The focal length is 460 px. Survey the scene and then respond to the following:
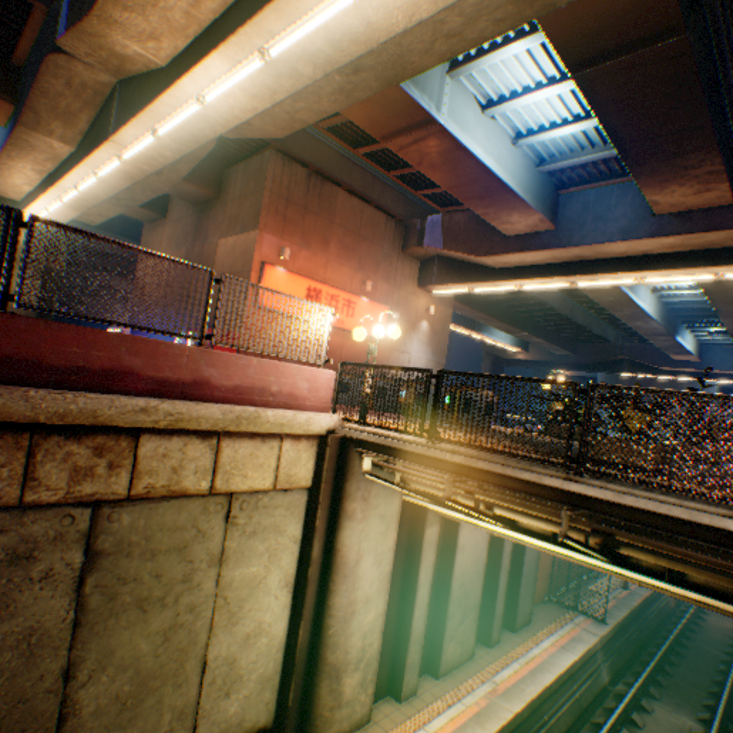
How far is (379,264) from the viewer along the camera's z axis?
21220 mm

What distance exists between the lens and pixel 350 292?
2014 cm

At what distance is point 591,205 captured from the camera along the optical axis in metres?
15.8

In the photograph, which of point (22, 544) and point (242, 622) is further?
point (242, 622)

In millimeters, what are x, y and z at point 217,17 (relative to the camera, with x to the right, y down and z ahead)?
(-2620, -6187, 8562)

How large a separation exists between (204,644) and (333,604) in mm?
2300

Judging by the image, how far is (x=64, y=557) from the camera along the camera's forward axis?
6257 millimetres

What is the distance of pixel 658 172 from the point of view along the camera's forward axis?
12024 mm

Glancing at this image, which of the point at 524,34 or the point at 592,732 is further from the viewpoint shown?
the point at 592,732

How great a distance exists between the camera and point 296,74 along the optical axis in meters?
8.69

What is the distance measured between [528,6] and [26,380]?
887 cm

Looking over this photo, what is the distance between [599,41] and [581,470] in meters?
7.99

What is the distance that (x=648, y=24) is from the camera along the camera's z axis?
7.80 meters

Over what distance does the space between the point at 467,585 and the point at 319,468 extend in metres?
5.93

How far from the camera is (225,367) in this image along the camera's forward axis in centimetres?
781

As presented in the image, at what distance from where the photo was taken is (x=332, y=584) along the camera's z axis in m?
8.70

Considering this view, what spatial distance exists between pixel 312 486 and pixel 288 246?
37.4 ft

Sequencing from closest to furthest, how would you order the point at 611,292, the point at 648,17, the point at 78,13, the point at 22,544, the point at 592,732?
the point at 22,544 < the point at 648,17 < the point at 78,13 < the point at 592,732 < the point at 611,292

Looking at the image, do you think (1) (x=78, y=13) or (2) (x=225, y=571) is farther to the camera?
(1) (x=78, y=13)

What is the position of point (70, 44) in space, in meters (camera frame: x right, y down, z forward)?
(-6.72, -7.33, 11.26)

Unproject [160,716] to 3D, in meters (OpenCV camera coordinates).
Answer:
(-3.20, 5.48, 7.20)

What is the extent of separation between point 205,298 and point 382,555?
19.8 ft

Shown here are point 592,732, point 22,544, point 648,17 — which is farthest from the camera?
point 592,732
